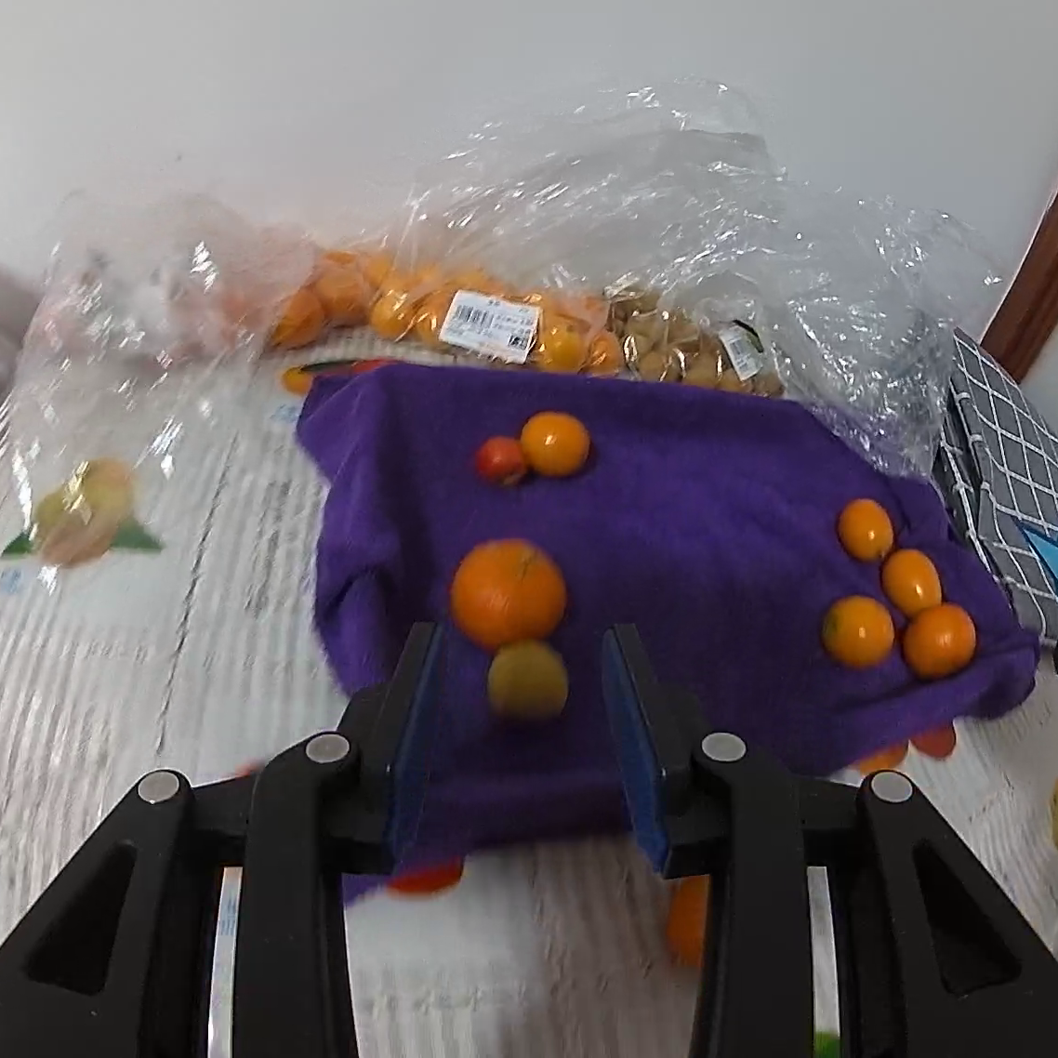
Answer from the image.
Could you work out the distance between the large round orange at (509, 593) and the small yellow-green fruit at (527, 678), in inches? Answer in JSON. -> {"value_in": 1.2}
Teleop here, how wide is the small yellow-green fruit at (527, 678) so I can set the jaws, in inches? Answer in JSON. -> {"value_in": 1.0}
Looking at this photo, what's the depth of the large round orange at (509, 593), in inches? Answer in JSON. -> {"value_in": 7.6}
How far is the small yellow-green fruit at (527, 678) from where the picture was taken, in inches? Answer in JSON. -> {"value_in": 7.0}
